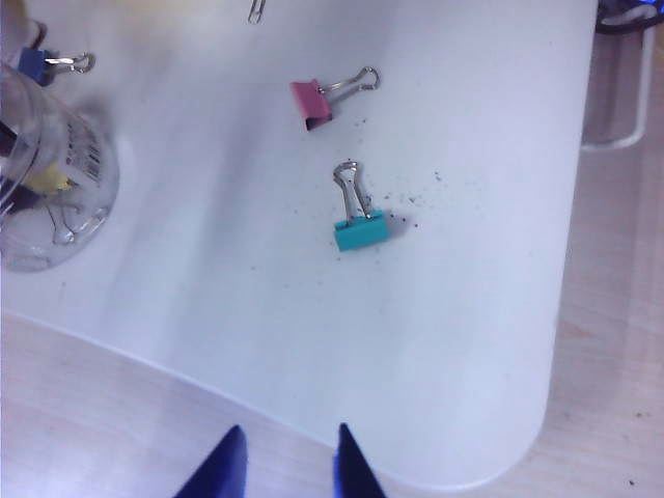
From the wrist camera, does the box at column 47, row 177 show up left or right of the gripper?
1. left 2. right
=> 1
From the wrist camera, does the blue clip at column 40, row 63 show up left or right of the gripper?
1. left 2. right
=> 1
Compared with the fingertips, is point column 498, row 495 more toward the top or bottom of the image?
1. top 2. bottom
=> 2
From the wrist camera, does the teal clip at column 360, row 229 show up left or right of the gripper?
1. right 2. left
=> 1
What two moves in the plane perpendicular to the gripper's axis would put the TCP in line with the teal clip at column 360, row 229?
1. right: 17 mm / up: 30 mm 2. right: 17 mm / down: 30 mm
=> 2
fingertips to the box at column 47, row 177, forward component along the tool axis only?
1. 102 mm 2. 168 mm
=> 2
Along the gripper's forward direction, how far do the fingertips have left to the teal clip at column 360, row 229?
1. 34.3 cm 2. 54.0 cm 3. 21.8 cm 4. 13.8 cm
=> 4
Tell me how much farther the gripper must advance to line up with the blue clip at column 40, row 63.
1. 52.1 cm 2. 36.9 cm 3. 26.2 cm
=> 3
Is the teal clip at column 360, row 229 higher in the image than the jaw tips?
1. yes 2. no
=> 1
